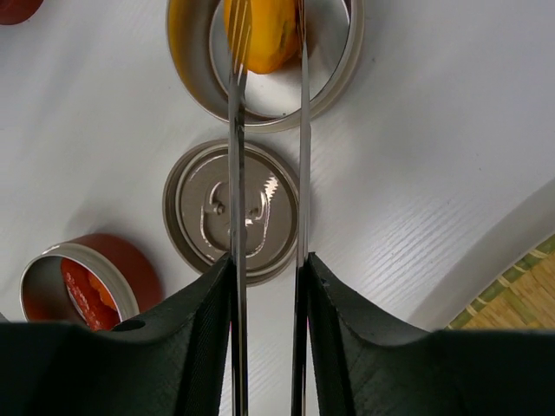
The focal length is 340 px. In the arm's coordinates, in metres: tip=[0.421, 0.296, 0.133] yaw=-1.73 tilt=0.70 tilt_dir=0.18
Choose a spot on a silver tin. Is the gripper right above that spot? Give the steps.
Silver tin: pixel (197, 186)
Where the gripper would land: (309, 207)
Error right in the image ≈ -0.090 m
Error up in the image ≈ 0.011 m
Image right, in the arm's axes = (cos(yaw), sin(yaw)) = (cos(-1.73), sin(-1.73)) = (-0.159, -0.987)
Image up, in the arm's axes = (-sin(yaw), cos(yaw)) = (0.987, -0.159)
Move = error right × image right + error up × image up = -0.090 × (-0.159, -0.987) + 0.011 × (0.987, -0.159) = (0.025, 0.087) m
New position = tip + move = (0.421, 0.296) + (0.025, 0.087) = (0.446, 0.383) m
Distance to move = √(0.025² + 0.087²) = 0.091 m
Lined up (within 0.02 m)? 0.091 ≥ 0.02, so no
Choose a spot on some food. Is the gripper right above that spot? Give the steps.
Food: pixel (274, 38)
Where the gripper would land: (309, 207)
Error right in the image ≈ -0.016 m
Error up in the image ≈ 0.105 m
Image right, in the arm's axes = (cos(yaw), sin(yaw)) = (cos(-1.73), sin(-1.73)) = (-0.159, -0.987)
Image up, in the arm's axes = (-sin(yaw), cos(yaw)) = (0.987, -0.159)
Move = error right × image right + error up × image up = -0.016 × (-0.159, -0.987) + 0.105 × (0.987, -0.159) = (0.106, -0.001) m
New position = tip + move = (0.421, 0.296) + (0.106, -0.001) = (0.527, 0.295) m
Distance to move = √(0.106² + (-0.001)²) = 0.106 m
Lined up (within 0.02 m)? 0.106 ≥ 0.02, so no
